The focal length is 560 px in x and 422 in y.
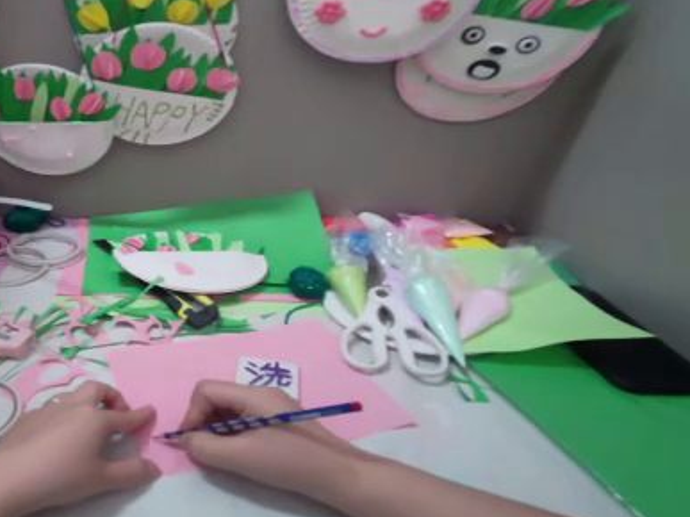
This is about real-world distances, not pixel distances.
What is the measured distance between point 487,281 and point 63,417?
1.554 feet

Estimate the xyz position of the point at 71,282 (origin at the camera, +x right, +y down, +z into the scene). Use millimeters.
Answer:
(-283, 39, 554)

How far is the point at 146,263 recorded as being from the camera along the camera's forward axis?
57.2 centimetres

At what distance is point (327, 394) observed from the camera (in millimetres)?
494

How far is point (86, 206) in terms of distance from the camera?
69.5cm

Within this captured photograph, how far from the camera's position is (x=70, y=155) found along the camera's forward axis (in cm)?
59.4

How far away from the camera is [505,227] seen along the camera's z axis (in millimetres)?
852

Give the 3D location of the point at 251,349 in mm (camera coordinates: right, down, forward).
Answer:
(-83, 111, 521)

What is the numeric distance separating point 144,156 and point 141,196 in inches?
2.97

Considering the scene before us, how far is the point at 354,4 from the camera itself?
1.830 feet

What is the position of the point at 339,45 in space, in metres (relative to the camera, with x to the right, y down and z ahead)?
(-0.004, -0.287, 0.586)

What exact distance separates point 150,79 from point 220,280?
303 mm

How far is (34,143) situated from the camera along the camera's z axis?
57.9cm

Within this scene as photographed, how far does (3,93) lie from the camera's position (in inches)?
21.07

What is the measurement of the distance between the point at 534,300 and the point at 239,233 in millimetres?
313

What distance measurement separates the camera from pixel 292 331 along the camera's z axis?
1.832ft

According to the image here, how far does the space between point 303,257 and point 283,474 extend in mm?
347

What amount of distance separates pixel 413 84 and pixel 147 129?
0.30m
